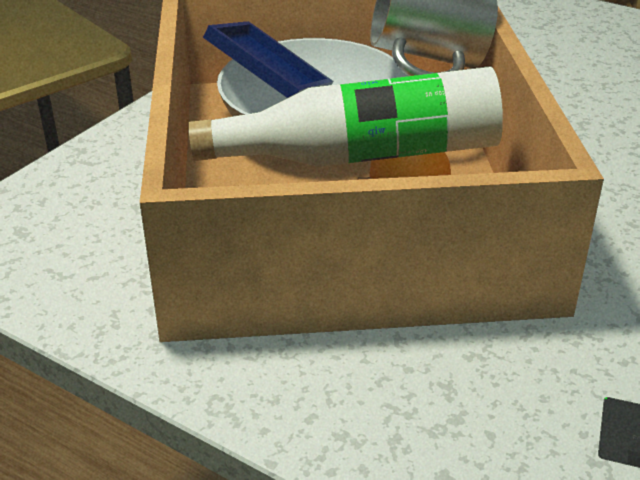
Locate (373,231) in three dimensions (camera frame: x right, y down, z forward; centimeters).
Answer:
(3.5, -0.6, 61.1)

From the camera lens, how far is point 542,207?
0.611 metres

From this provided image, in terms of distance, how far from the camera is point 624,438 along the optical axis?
1.906 ft

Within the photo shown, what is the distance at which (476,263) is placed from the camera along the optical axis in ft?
2.084

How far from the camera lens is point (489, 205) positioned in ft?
1.989

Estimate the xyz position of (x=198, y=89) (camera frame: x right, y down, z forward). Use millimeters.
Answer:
(-125, -155, 950)

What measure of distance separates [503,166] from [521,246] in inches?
6.88

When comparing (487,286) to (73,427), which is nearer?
(487,286)

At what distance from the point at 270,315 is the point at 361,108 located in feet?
0.540

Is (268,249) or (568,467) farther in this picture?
(268,249)

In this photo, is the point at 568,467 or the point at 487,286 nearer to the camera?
the point at 568,467

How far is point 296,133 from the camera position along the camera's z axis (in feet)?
2.225

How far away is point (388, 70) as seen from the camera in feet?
2.899

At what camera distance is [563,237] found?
0.628m

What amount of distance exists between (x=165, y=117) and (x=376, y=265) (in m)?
0.188

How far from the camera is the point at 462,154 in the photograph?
84.8 cm

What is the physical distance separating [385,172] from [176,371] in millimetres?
228
